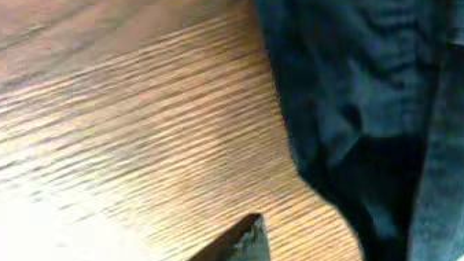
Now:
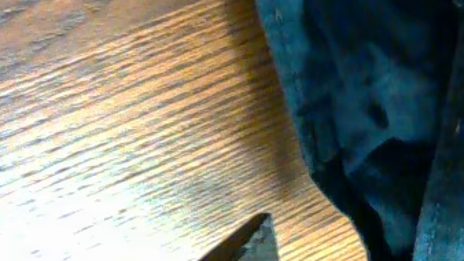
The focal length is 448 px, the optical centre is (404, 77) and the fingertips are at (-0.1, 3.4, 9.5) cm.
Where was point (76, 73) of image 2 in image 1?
[88, 82]
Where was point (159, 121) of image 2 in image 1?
[157, 125]
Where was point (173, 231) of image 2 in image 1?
[160, 222]
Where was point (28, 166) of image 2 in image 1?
[37, 162]
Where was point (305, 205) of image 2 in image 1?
[280, 200]
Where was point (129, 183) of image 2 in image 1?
[126, 178]
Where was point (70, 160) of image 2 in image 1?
[76, 156]
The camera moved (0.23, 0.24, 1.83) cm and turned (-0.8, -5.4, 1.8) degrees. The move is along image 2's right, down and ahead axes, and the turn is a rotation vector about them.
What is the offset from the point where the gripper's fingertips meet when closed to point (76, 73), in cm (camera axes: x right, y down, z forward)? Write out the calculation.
Match in image 1: (88, 82)
Lens distortion: small
Without the rotation = (88, 82) rotated by (0.8, 5.4, -1.8) degrees = (148, 84)
Disparity in x = 148 - 76 = 72 px
Pixels from centre = 148 - 404 = -256 px
Depth = (focal length × move right - pixels from centre × move ahead) / disparity = (448 × 0.23 - (-256) × 1.83) / 72 = (103.04 - (-468.48)) / 72 = 571.52 / 72 = 7.9 cm
Right of the camera = (x - centre x) × depth / focal length = (76 - 404) × 7.9 / 448 = -5.8 cm
Down from the camera = (y - centre y) × depth / focal length = (73 - 77) × 7.9 / 448 = -0.1 cm
From the fingertips = (right, down, depth) - fingertips = (-5.8, -0.1, 7.9) - (-0.1, 3.4, 9.5) = (-5.7, -3.5, -1.6) cm
If I closed now, would that point be between the fingertips? no
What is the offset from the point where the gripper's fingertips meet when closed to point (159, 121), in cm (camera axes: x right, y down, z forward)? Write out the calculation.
Match in image 1: (157, 125)
Lens distortion: small
Without the rotation = (157, 125) rotated by (0.8, 5.4, -1.8) degrees = (211, 123)
Disparity in x = 211 - 159 = 52 px
Pixels from centre = 211 - 404 = -193 px
Depth = (focal length × move right - pixels from centre × move ahead) / disparity = (448 × 0.23 - (-193) × 1.83) / 52 = (103.04 - (-353.19)) / 52 = 456.23 / 52 = 8.8 cm
Right of the camera = (x - centre x) × depth / focal length = (159 - 404) × 8.8 / 448 = -4.8 cm
Down from the camera = (y - centre y) × depth / focal length = (121 - 77) × 8.8 / 448 = 0.9 cm
From the fingertips = (right, down, depth) - fingertips = (-4.8, 0.9, 8.8) - (-0.1, 3.4, 9.5) = (-4.7, -2.5, -0.7) cm
If I closed now, would that point be between the fingertips? no
